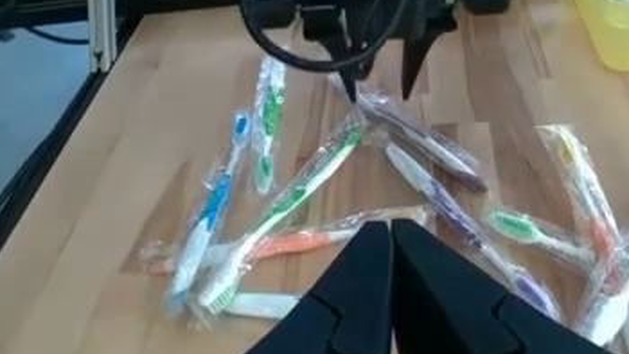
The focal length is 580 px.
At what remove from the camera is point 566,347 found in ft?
0.197

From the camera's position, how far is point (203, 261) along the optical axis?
0.382 meters

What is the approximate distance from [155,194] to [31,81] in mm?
2033

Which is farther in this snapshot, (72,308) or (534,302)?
(72,308)

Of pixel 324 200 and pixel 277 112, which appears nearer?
pixel 324 200

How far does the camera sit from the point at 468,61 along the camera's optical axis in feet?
1.615

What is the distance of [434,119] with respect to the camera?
44.8 centimetres

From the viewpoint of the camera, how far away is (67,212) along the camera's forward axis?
44.9 centimetres

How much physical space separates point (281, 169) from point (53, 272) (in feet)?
0.562

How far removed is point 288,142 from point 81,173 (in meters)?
0.171

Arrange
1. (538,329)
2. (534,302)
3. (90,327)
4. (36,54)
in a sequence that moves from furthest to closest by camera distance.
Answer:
(36,54) → (90,327) → (534,302) → (538,329)

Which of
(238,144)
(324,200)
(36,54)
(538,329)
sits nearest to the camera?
(538,329)

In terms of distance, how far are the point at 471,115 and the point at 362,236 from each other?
37.0cm

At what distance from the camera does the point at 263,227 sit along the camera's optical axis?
388 millimetres

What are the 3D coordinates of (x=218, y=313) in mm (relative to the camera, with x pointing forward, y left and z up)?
(354, 56, -80)

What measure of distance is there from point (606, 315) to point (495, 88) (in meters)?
0.219

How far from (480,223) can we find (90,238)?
271 mm

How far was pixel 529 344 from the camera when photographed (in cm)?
6.1

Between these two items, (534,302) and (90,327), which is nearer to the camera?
(534,302)

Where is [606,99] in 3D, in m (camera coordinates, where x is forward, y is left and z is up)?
(0.427, -0.222, 0.059)

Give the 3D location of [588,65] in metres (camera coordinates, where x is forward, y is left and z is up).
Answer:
(0.459, -0.225, 0.091)

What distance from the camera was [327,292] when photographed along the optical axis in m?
0.075

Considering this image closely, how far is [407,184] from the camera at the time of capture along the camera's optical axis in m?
0.405
